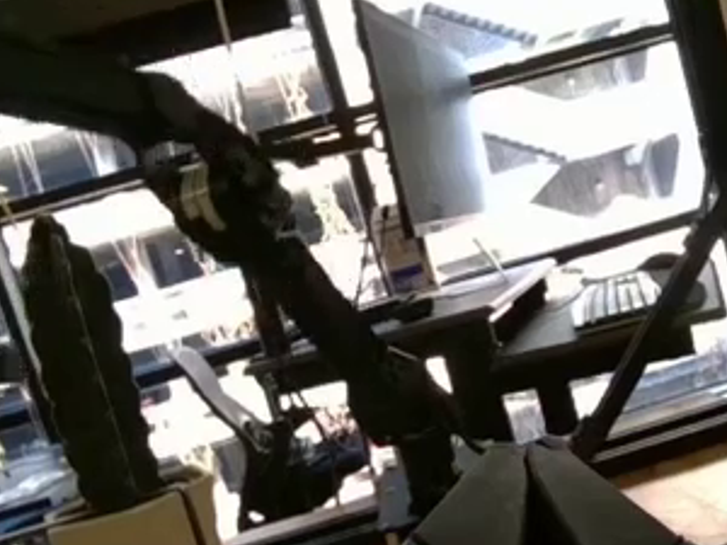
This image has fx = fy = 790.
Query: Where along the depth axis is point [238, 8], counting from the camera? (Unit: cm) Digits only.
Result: 285.2
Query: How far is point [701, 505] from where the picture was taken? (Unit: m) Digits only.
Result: 0.611
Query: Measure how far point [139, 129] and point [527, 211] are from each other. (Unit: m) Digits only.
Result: 2.847
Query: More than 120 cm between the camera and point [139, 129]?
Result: no
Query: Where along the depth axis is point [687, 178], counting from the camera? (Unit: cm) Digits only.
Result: 326.5
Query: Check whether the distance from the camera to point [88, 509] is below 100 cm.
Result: yes
